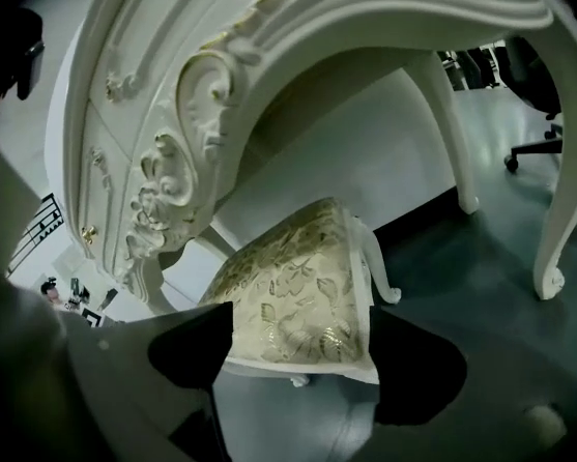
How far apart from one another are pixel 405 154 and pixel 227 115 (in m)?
0.53

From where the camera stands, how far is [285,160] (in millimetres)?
469

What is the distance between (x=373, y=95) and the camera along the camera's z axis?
12.36 inches

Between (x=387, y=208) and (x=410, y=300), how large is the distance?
1.049 feet

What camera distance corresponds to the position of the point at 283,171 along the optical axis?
0.49 m

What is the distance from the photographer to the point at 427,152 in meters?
0.35

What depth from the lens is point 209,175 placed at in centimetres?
9.4

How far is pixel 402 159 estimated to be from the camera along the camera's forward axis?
15.40 inches

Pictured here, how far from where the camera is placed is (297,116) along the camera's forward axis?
0.37m

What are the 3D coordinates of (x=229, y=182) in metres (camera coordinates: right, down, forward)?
(-0.045, -0.036, 0.114)

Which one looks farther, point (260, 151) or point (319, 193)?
point (319, 193)

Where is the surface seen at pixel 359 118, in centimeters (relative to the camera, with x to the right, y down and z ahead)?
(19.5, -31.6, 35.9)

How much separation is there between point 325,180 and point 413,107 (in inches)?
13.90

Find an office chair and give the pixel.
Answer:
[547,84]

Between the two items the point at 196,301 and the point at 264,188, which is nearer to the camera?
the point at 264,188

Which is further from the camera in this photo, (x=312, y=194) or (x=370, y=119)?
(x=312, y=194)

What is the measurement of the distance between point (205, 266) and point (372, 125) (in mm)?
1046

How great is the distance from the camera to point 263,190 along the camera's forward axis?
544 mm
